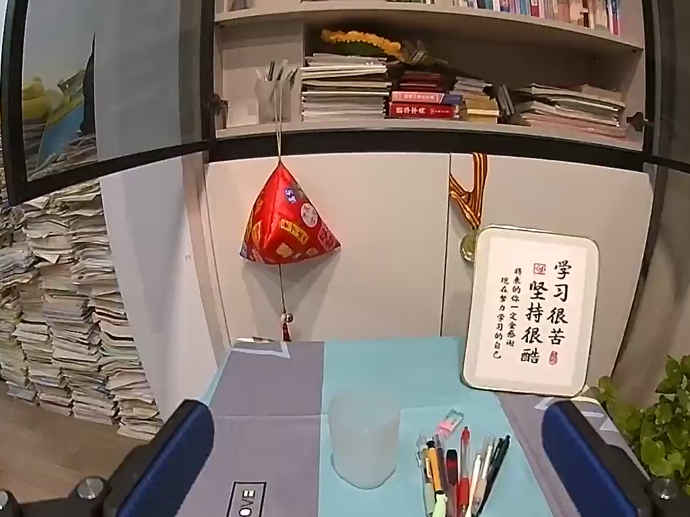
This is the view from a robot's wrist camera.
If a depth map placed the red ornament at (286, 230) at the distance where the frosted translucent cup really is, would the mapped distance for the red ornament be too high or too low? Too low
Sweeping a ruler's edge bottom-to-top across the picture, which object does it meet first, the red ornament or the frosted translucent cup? The frosted translucent cup
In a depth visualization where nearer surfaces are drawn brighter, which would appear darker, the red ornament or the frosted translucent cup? The red ornament
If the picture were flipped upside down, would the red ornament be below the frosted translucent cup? Yes
